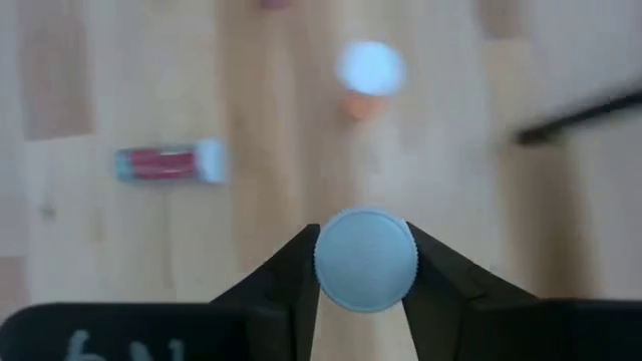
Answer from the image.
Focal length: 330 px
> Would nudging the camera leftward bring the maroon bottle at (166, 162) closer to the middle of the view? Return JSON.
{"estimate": "yes"}
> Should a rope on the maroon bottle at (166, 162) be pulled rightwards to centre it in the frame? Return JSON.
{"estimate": "yes"}
